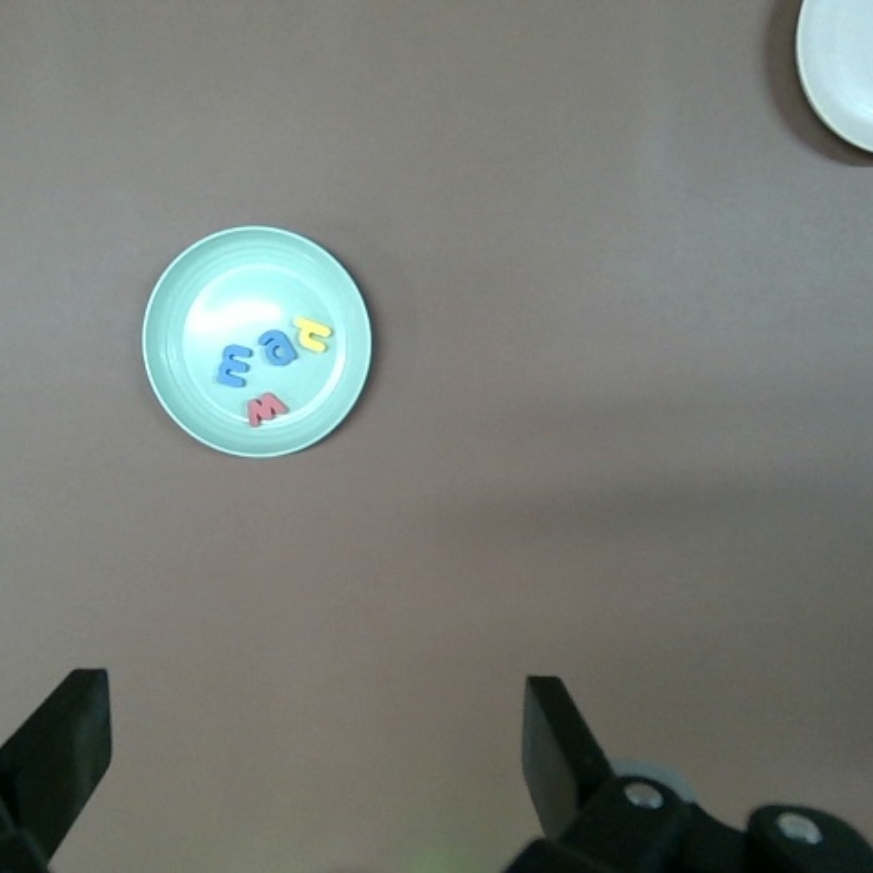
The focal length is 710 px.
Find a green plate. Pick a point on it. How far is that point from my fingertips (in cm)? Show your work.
Where the fingertips would meet: at (318, 710), depth ≈ 16.4 cm
Green plate: at (257, 335), depth ≈ 63.3 cm
Forward = object depth - fingertip depth = 63.3 - 16.4 = 46.9 cm
Right of the fingertips ≈ -8.4 cm
Down from the fingertips ≈ -16.0 cm
Straight-line distance = √(forward² + right² + down²) = √(46.9² + (-8.4)² + (-16.0)²) = 50.3 cm
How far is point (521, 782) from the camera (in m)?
0.701
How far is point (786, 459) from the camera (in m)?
0.649
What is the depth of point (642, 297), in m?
0.628
